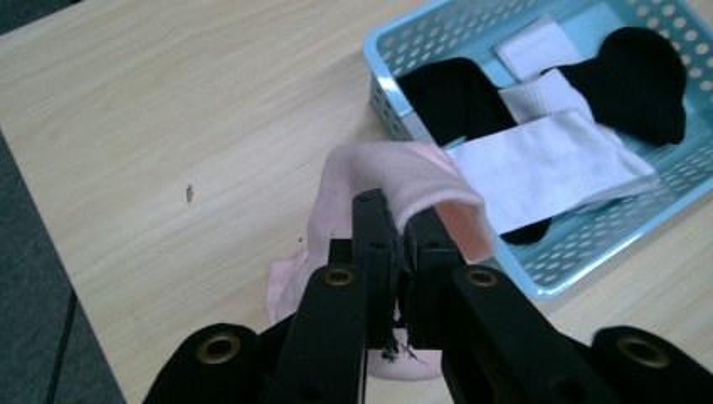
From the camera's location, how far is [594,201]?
0.30 m

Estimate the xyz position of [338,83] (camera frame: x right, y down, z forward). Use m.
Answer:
(-0.016, -0.110, 0.337)

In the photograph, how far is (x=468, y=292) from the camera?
0.07 m

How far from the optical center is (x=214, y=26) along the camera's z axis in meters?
0.34

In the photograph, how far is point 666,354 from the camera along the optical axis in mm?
56

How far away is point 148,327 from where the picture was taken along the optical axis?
0.926 ft

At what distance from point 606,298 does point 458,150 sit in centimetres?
17.7

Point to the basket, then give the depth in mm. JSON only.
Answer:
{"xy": [380, 53], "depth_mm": 276}

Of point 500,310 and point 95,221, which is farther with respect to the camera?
point 95,221

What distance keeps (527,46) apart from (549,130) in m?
0.10

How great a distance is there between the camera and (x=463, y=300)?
0.07 metres

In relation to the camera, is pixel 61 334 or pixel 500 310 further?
pixel 61 334

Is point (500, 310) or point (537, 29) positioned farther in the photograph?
point (537, 29)

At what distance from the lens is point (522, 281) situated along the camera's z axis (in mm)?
220

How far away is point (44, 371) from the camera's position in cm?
83.6

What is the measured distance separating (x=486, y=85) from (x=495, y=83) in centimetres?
2.6

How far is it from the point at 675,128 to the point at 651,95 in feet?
0.12

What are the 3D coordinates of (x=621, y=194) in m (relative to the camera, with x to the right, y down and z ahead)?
(0.216, -0.006, 0.295)

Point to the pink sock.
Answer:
(396, 172)
